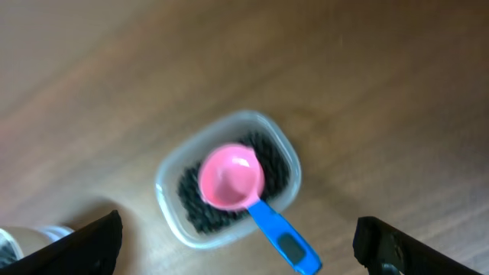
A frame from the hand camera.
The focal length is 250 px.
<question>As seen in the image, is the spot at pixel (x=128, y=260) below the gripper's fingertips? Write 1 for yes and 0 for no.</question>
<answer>1</answer>
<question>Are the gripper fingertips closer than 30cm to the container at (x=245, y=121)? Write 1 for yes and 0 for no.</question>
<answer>1</answer>
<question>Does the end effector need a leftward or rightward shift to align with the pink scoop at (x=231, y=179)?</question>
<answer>left</answer>
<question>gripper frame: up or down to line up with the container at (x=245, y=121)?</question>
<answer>down</answer>
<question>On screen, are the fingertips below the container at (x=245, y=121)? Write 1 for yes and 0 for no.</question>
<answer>1</answer>
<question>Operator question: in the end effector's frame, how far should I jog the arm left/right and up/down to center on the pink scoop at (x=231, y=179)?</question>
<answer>1.3cm left and 9.5cm down</answer>
